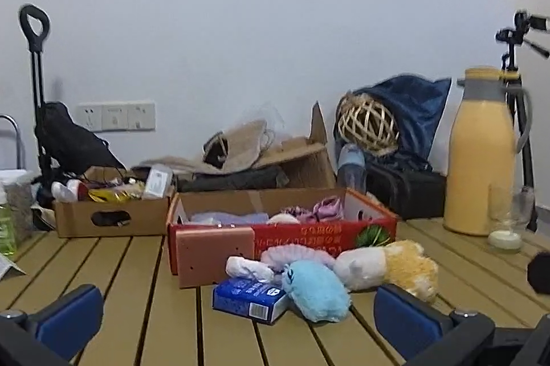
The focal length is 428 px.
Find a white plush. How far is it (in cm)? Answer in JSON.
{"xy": [362, 262], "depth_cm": 49.1}
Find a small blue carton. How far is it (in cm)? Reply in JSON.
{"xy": [251, 299], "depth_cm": 43.5}
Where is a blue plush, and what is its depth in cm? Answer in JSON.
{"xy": [316, 291], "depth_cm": 43.3}
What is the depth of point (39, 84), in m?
1.030
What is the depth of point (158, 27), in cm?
124.3
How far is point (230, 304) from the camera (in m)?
0.446
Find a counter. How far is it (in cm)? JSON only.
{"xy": [151, 351], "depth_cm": 37.8}
